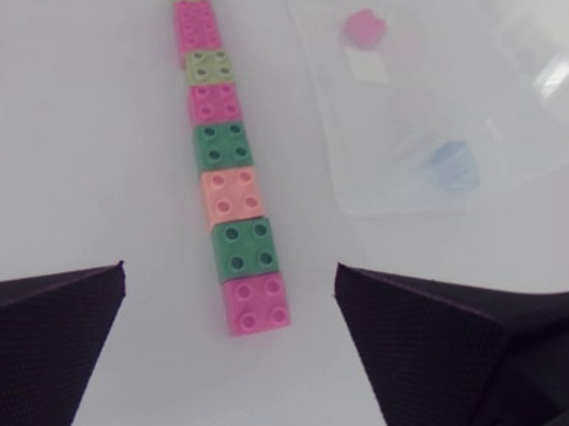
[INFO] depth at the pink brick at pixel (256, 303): 176 mm
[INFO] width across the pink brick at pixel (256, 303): 34 mm
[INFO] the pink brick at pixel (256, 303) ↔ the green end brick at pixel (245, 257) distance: 26 mm
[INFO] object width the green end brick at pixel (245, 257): 32 mm
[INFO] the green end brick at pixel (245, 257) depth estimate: 185 mm
